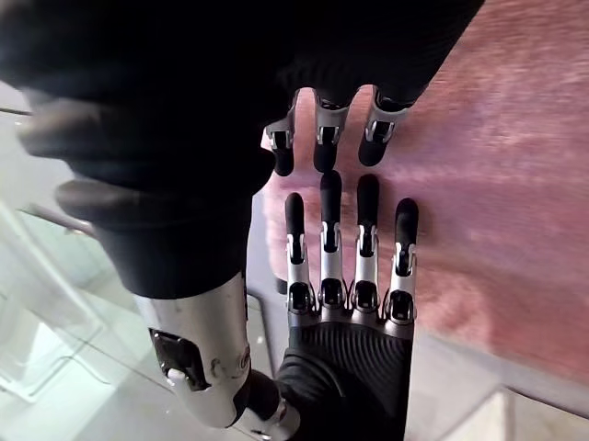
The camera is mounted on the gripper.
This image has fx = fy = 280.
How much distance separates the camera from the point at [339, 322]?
The point at [339, 322] is at a depth of 17.8 cm.
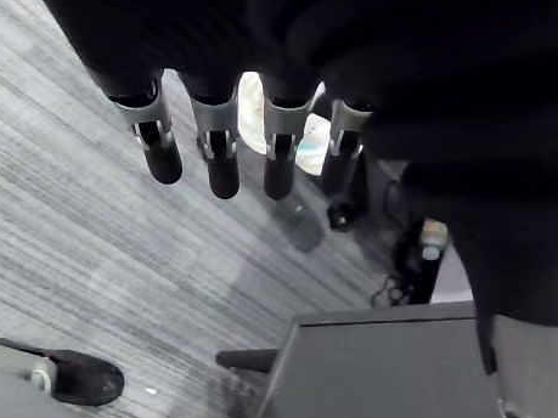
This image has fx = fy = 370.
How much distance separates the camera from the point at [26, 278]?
The point at [26, 278] is at a depth of 57.0 cm.
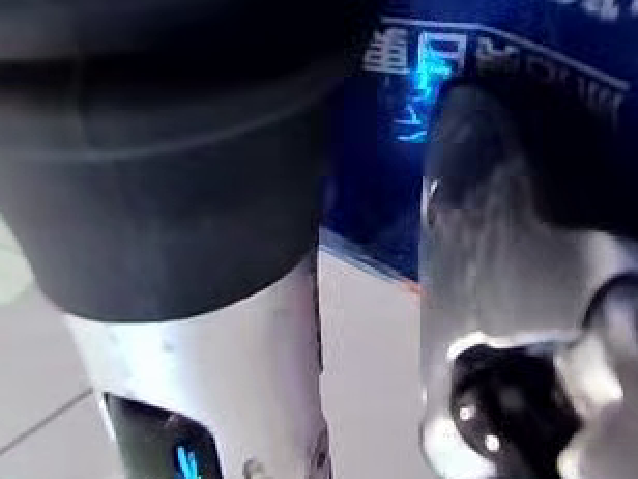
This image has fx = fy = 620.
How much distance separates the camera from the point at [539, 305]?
The point at [539, 305] is at a depth of 6.0 cm.
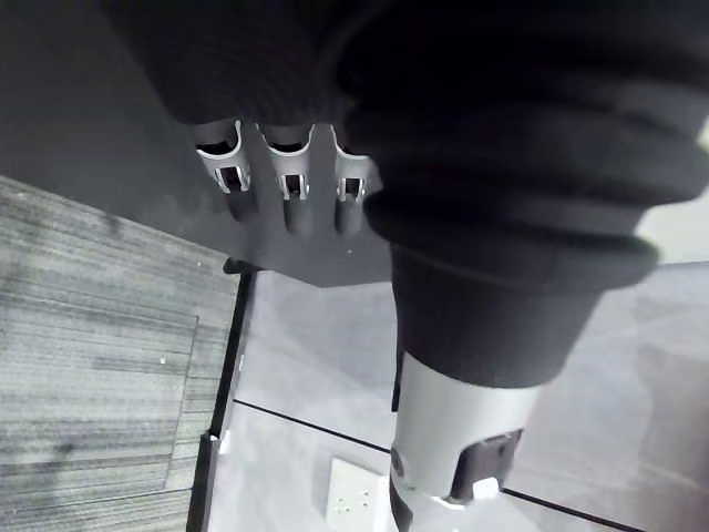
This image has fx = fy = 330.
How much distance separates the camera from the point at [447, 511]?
The point at [447, 511] is at a depth of 7.1 cm.
